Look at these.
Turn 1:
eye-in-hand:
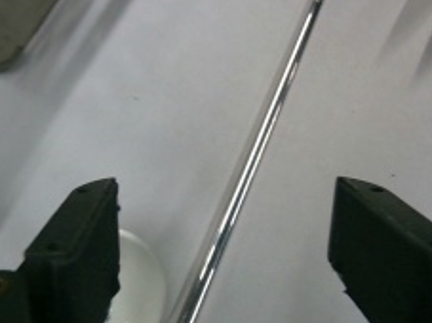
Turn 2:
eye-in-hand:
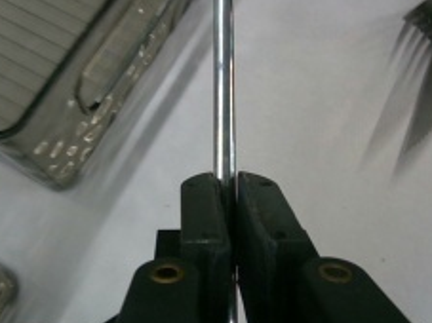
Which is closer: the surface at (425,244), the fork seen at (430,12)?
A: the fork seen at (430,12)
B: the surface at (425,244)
B
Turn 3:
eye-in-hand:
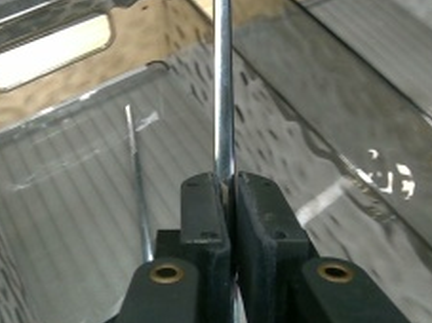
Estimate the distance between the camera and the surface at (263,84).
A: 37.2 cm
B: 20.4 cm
B
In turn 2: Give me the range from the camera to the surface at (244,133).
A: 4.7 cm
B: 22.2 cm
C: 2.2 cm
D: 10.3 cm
B
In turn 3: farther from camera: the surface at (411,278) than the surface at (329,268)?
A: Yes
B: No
A
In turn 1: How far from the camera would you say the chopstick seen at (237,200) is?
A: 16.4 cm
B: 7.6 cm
A
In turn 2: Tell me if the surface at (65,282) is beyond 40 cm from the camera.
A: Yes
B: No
B
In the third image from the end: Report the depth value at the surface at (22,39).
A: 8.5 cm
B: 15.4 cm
B
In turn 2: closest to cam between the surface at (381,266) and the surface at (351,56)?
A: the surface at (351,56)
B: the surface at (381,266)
B
